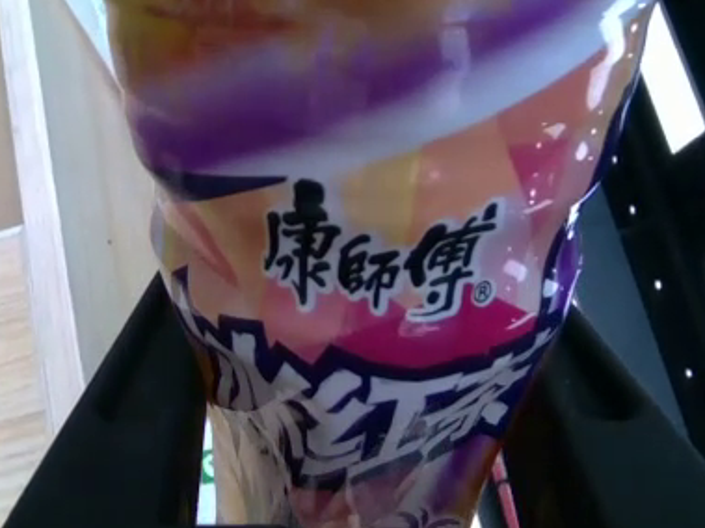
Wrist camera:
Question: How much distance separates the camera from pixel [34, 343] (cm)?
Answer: 26.1

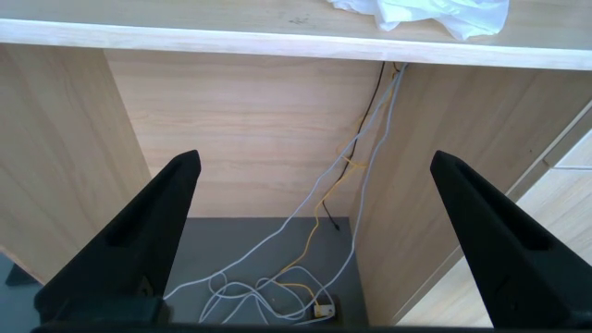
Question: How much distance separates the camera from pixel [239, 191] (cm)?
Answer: 116.6

